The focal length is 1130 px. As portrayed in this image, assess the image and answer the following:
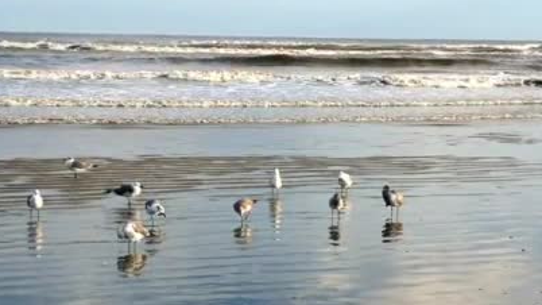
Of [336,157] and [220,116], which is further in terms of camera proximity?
[220,116]

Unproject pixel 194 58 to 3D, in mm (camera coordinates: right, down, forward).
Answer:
(-3448, -4242, 51066)

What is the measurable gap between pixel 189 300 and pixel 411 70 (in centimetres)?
4070

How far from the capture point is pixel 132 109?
24291mm

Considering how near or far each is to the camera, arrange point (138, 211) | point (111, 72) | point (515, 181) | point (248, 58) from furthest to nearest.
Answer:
1. point (248, 58)
2. point (111, 72)
3. point (515, 181)
4. point (138, 211)

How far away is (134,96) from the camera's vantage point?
27.6 m

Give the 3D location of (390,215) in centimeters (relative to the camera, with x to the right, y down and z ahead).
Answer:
(126, 66, 1195)

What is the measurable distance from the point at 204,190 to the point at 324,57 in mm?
43048

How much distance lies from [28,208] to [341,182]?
3.84 metres

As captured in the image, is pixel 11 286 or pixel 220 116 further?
pixel 220 116

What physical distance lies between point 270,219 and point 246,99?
1616cm

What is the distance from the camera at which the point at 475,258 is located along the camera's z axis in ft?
30.9

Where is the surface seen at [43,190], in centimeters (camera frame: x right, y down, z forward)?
(-269, 45, 1328)

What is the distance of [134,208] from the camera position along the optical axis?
12.4 m

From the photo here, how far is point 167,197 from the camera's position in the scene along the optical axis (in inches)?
509

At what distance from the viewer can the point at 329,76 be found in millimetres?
38302

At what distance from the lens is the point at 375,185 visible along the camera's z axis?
14.4m

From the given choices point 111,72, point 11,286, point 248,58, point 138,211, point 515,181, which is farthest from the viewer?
point 248,58

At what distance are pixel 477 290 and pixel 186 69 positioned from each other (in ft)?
116

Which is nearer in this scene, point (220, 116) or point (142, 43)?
point (220, 116)

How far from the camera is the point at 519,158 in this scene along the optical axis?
17523mm

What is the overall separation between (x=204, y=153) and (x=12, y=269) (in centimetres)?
836

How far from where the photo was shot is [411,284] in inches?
330
